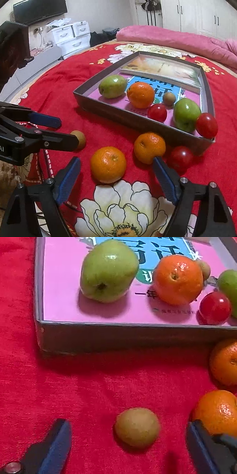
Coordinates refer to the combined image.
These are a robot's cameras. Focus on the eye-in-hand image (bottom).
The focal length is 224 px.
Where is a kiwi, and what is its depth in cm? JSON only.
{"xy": [137, 428], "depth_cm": 12.6}
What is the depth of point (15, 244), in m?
0.163
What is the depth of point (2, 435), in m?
0.110
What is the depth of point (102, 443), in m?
0.129
